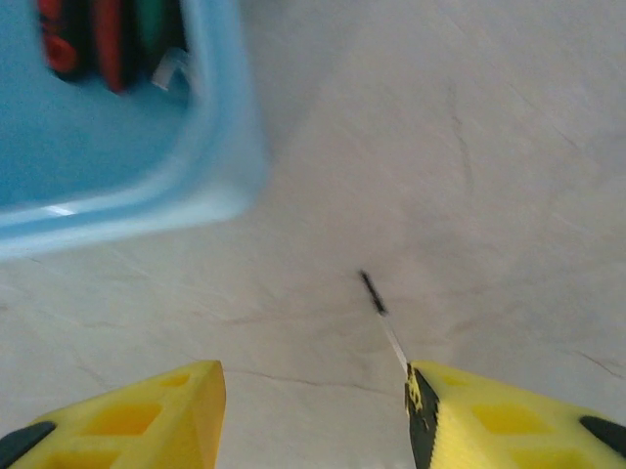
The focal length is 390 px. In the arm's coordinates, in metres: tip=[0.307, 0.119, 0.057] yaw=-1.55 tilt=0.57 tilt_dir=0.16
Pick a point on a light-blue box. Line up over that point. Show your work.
Light-blue box: at (231, 148)
Going straight down, the gripper lands at: (324, 347)
Error right in the image ≈ -0.013 m
Error up in the image ≈ 0.049 m
Image right, in the arm's axes = (cos(yaw), sin(yaw)) = (cos(-1.55), sin(-1.55)) = (0.021, -1.000)
Image up, in the arm's axes = (-sin(yaw), cos(yaw)) = (1.000, 0.021)
Move = error right * image right + error up * image up = -0.013 * (0.021, -1.000) + 0.049 * (1.000, 0.021) = (0.049, 0.014) m
Goal = tip + move = (0.307, 0.119) + (0.049, 0.014) = (0.356, 0.133) m
Length of the move = sqrt(0.049^2 + 0.014^2) = 0.051 m
Already lined up (within 0.02 m)? 0.051 >= 0.02, so no
